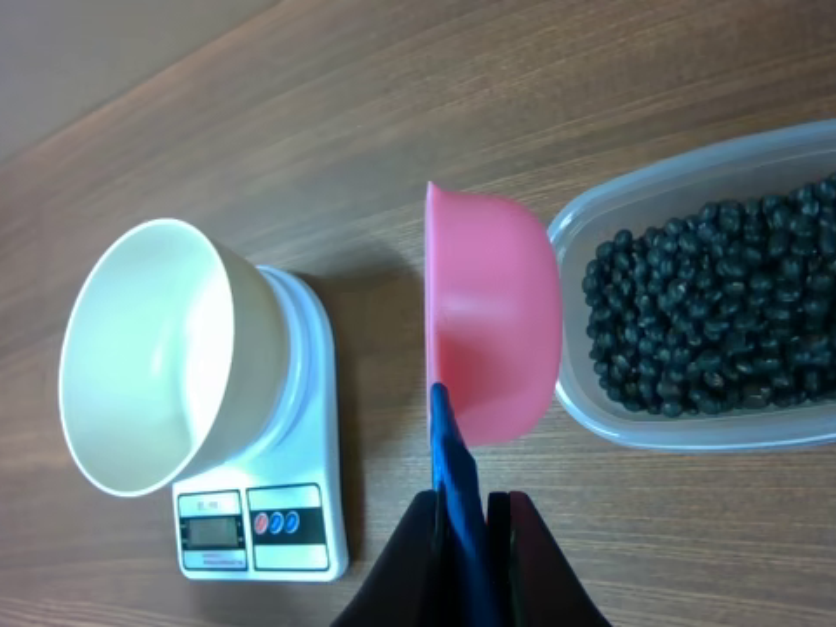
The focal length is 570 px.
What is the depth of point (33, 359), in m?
0.591
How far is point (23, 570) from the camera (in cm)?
53.5
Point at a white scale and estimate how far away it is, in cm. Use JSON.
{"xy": [256, 507], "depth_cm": 38.3}
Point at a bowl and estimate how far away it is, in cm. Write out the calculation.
Position in the image: (758, 164)
Edges: (740, 140), (797, 445)
Size in pixels = sqrt((797 - 740)^2 + (445 - 140)^2) = 310 px
Physical size: about 12.1 cm
Distance = focal length * physical size / size in pixels = 570 * 12.1 / 310 = 22.2 cm
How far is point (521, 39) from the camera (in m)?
0.374
